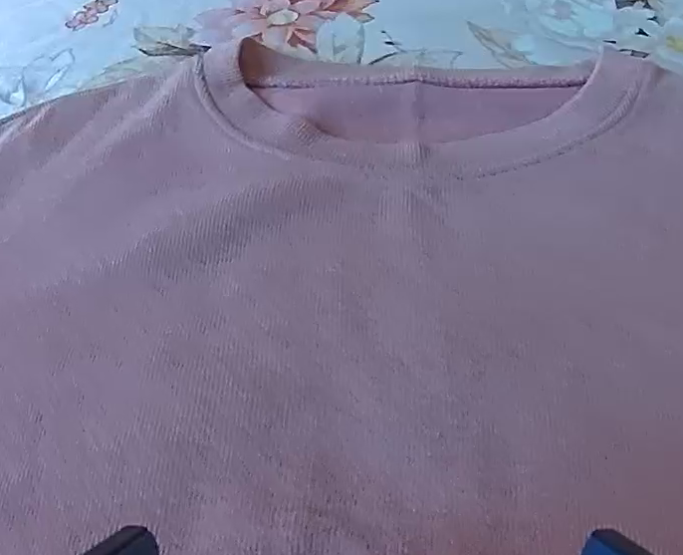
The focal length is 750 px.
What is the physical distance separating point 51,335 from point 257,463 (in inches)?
3.63

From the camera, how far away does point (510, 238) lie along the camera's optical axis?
0.253 metres

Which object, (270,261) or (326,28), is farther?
(326,28)

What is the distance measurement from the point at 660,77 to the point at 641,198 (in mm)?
84

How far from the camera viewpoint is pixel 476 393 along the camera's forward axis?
8.36 inches

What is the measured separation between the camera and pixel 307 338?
23.1 centimetres

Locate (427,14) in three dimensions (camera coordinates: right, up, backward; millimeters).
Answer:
(43, 138, -368)

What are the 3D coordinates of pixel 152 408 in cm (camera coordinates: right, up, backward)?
(-5.8, -3.9, -21.9)

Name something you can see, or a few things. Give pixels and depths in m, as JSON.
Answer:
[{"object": "pink T-shirt", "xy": [354, 305], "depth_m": 0.238}]

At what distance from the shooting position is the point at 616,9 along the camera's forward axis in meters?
0.369

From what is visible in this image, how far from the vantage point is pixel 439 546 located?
0.593ft

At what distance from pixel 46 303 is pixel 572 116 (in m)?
0.219

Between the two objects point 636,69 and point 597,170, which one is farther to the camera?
point 636,69

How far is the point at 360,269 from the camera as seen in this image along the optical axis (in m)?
0.249

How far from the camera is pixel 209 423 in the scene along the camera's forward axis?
213mm

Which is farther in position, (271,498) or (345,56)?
(345,56)

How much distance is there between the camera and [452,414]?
208 millimetres

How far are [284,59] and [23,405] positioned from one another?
0.202 metres
